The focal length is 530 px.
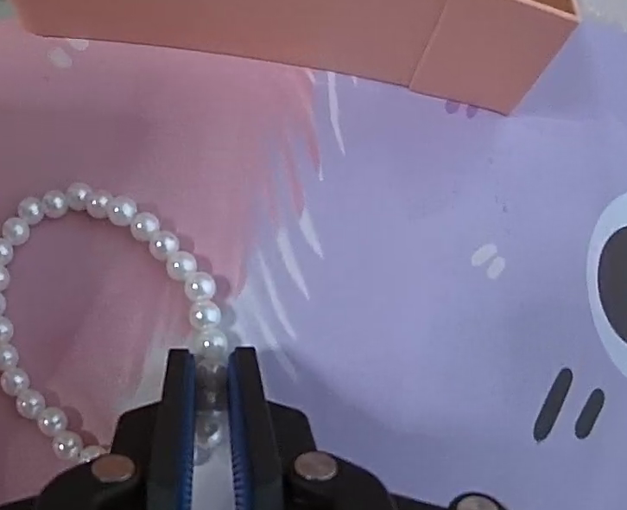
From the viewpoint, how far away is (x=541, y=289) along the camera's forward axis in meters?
0.15

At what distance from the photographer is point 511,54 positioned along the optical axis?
13.5 cm

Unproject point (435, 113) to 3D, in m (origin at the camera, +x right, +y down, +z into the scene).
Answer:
(0.040, -0.043, 0.160)

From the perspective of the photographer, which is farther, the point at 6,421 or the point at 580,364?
the point at 580,364

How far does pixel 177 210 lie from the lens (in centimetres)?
14.1

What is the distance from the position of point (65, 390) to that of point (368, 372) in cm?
7.9

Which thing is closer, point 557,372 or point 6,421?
point 6,421

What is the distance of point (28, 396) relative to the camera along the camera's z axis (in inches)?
4.69

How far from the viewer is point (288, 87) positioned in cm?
15.6

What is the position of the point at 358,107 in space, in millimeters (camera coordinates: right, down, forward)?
(15, -44, 157)

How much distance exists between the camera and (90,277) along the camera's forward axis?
5.23 inches

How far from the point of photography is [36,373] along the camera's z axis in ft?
0.41

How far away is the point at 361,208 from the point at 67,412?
3.81 inches

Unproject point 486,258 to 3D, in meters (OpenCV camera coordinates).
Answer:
(0.051, 0.002, 0.149)

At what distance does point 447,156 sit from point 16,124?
0.13 metres

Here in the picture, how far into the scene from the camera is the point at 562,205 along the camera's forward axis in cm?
15.7

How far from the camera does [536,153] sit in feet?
0.53

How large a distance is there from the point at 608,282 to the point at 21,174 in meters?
0.19

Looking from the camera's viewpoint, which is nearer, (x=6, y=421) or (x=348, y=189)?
(x=6, y=421)

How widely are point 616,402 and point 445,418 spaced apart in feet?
0.20

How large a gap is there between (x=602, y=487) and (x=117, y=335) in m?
0.15
